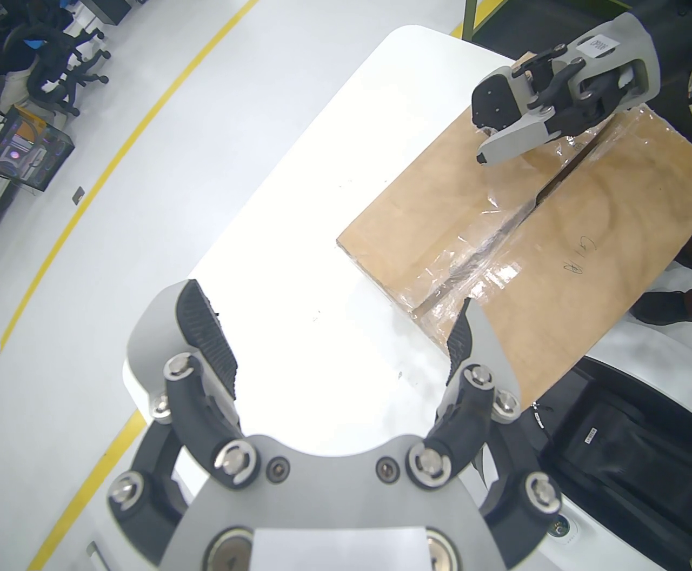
Given pixel (227, 76) and the box at (595, 228), the farther one from the lens is pixel (227, 76).
Relative to the camera, pixel (95, 146) sits at a depth of 178 cm.
Pixel (413, 140) sits 46 cm from the camera.
The distance separating pixel (227, 76) and the box at (595, 228) is roughly 202 cm.
Measured from the camera, pixel (329, 63) is 133 cm away.
A string stretched from pixel (228, 236) to pixel (413, 140) would measure 40 cm.
Between pixel (228, 236) and pixel (537, 406), the lens is nearest to pixel (228, 236).
